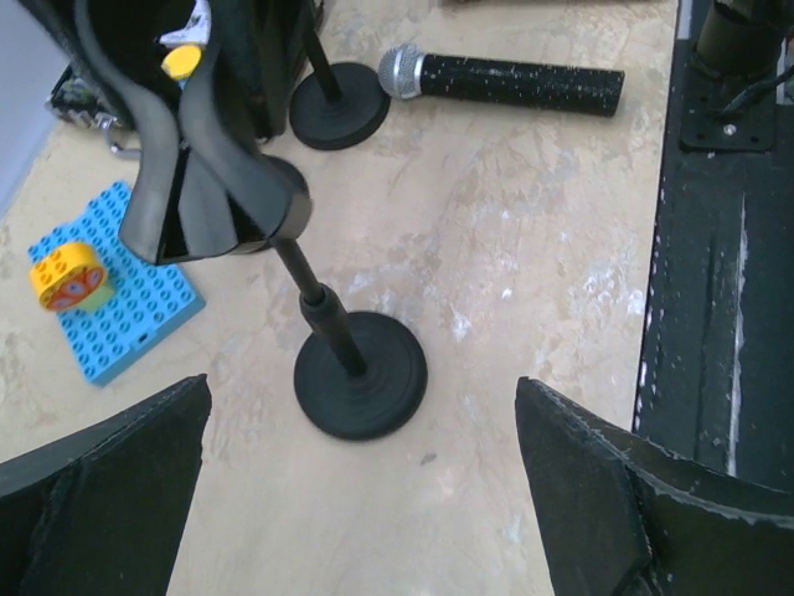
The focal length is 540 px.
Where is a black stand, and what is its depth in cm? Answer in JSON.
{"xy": [340, 99], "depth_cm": 55.3}
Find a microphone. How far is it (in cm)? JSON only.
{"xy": [416, 73], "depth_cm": 51.5}
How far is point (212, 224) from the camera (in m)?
0.156
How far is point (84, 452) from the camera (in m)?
0.090
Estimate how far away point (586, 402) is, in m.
0.403
